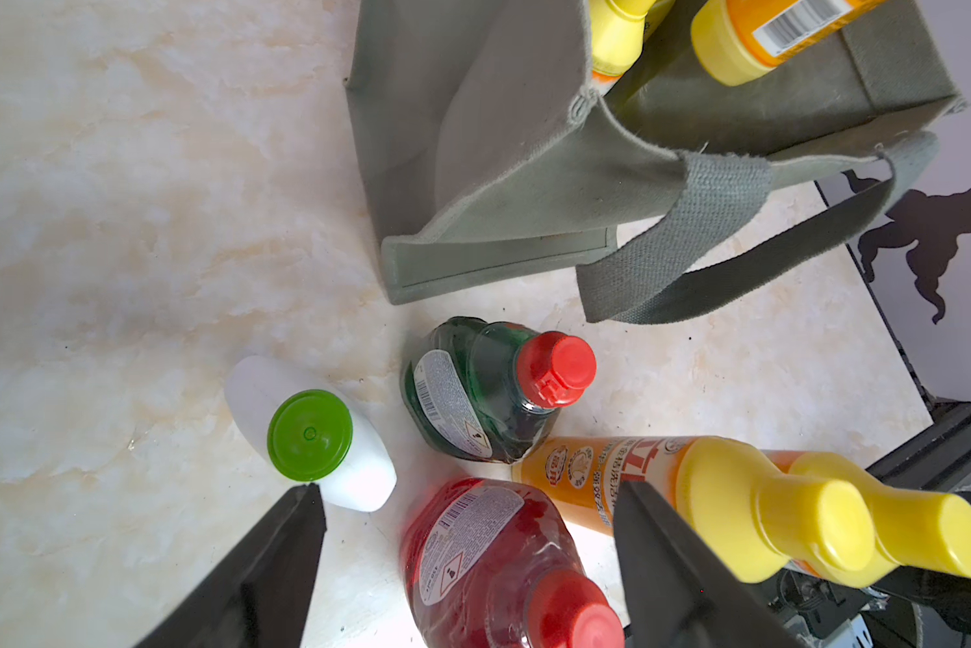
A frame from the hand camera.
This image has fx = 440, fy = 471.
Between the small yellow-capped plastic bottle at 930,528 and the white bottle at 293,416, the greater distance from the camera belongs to the small yellow-capped plastic bottle.
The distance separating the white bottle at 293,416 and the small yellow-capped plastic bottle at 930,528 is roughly 24.8 cm.
